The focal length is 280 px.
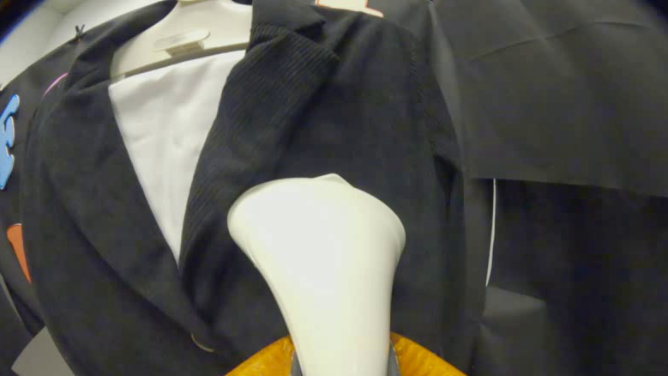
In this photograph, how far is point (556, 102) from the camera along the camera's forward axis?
0.38 m

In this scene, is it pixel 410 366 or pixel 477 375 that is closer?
pixel 410 366

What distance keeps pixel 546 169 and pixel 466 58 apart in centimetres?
38.3

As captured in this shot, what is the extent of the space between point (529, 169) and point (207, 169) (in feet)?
1.86

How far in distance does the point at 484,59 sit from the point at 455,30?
0.16 meters

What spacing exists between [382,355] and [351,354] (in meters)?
0.01

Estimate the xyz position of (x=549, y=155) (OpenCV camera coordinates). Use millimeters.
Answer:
(418, -91, 419)

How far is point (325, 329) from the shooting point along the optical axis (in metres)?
0.10

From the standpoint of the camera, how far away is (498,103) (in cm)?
51.5

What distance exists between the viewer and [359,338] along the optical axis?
9.7 cm

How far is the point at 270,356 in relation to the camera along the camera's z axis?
10.0 centimetres

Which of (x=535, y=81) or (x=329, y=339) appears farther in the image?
(x=535, y=81)

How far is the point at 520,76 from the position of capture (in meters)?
0.45

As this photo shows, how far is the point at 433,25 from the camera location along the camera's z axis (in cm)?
64.1

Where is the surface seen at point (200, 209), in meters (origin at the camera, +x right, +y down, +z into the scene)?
(-0.071, 0.011, 0.133)

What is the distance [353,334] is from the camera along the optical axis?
0.10 meters

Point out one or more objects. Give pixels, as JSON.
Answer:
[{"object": "dark jacket", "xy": [307, 124]}, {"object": "white panel", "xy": [166, 134]}, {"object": "pale hanger", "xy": [195, 27]}, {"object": "garment steamer", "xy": [324, 272]}, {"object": "small button", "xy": [202, 342]}]
